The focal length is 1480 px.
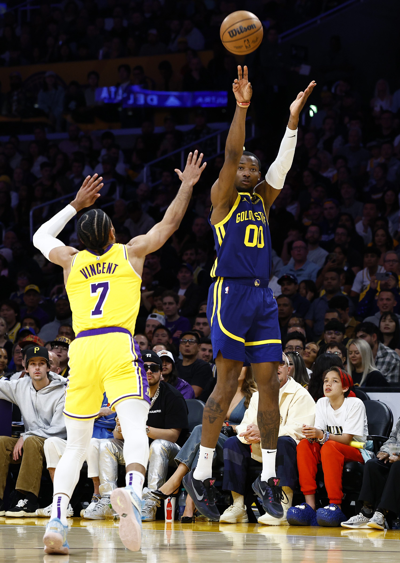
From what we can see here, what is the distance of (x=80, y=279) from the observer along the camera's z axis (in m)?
9.69

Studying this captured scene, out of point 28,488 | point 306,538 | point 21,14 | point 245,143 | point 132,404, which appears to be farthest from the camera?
point 21,14

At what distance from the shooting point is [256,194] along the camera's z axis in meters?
11.1

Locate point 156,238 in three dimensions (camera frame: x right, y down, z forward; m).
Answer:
(-0.29, -0.29, 9.95)

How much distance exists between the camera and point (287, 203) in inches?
998

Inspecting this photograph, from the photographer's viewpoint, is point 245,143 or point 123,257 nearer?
point 123,257

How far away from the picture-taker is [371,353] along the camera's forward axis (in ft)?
52.9

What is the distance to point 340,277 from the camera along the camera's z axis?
20859mm

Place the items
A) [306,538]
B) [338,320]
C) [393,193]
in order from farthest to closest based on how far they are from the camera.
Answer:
[393,193]
[338,320]
[306,538]

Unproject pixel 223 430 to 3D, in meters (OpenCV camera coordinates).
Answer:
(0.24, 1.51, 14.91)

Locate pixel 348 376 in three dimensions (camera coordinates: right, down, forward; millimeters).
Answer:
(1427, 909, 14211)

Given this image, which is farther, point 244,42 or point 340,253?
point 340,253

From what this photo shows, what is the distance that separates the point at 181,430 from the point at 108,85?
19.8 meters

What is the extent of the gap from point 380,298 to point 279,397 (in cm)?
556

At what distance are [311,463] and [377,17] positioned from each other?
60.0 feet

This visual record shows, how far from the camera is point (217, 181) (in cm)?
1070

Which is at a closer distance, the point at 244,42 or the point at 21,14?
the point at 244,42

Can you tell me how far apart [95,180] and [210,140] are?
60.9 feet

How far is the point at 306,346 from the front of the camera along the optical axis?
16984 millimetres

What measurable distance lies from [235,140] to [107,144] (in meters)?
21.3

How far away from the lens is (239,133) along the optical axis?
400 inches

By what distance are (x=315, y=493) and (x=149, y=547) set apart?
4.50 m

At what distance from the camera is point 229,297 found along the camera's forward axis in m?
10.5
